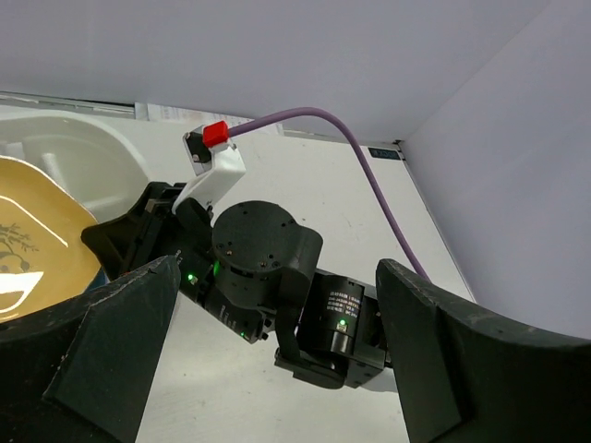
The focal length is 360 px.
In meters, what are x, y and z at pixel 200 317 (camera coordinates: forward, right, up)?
(0.535, -0.130, -0.137)

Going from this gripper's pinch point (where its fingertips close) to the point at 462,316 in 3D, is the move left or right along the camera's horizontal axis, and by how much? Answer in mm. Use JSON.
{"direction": "right", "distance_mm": 46}

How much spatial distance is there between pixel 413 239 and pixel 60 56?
2.529 feet

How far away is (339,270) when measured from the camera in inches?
27.44

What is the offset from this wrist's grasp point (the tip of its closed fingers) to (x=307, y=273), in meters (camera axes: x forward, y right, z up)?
(0.073, 0.017, -0.013)

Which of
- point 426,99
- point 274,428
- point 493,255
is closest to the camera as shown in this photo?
point 274,428

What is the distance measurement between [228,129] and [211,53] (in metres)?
0.44

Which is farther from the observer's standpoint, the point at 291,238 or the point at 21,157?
the point at 21,157

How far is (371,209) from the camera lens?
2.723ft

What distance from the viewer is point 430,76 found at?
0.84 meters

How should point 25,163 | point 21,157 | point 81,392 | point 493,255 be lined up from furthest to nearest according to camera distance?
point 493,255 > point 21,157 > point 25,163 > point 81,392

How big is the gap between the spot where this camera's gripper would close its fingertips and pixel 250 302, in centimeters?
10.3

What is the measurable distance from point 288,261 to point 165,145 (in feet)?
1.74

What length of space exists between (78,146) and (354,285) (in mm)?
372

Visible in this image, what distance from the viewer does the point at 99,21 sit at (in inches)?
21.29

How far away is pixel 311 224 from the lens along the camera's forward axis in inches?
28.56

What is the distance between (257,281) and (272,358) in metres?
0.37

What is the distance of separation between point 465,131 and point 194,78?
657 millimetres

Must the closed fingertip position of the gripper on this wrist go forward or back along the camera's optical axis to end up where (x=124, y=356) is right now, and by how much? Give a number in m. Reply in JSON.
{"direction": "back", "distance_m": 0.045}

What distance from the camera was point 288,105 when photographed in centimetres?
80.8

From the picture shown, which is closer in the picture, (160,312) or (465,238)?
(160,312)

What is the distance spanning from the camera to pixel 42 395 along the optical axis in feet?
0.23

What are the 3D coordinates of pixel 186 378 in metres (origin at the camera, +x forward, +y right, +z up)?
(0.486, -0.137, -0.208)

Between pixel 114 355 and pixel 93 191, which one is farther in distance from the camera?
pixel 93 191

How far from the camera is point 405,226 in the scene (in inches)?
33.75

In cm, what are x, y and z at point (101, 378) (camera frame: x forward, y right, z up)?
(9.2, -4.8, -3.9)

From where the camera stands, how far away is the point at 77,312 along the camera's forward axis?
0.09m
